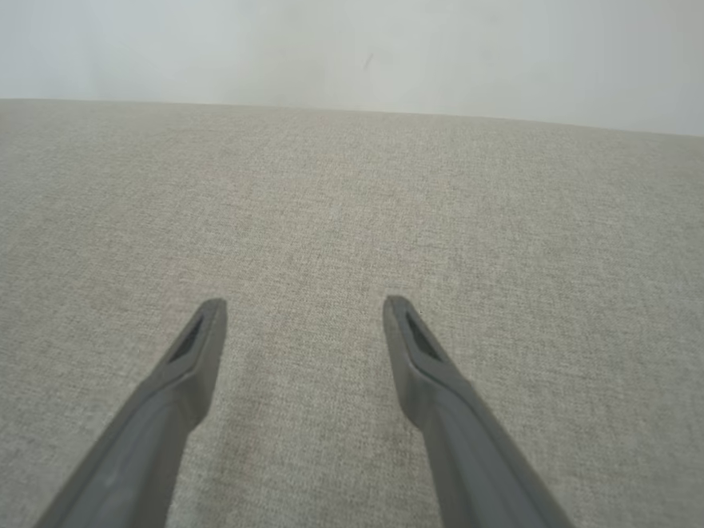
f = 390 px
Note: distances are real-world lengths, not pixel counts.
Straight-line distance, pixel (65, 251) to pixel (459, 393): 19cm.
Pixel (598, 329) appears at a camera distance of 16cm.
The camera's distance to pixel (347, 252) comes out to 18cm.
